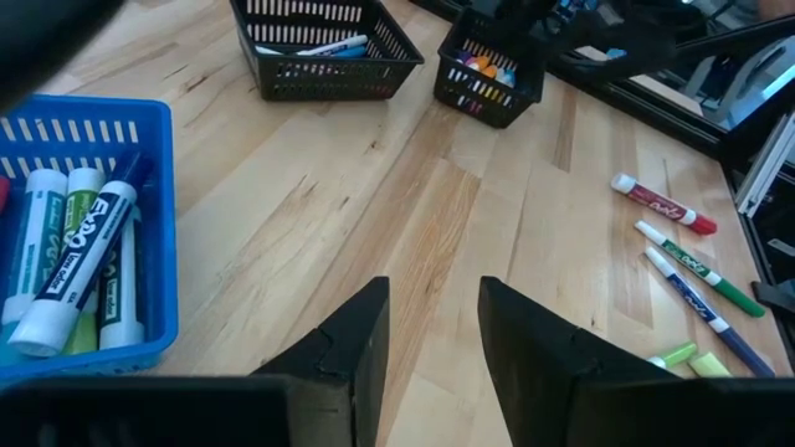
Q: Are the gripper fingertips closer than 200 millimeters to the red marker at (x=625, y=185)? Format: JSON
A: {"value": false}
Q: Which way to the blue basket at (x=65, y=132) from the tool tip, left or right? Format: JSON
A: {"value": "left"}
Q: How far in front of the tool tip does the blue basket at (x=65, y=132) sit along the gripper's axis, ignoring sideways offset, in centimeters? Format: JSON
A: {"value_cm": 13}
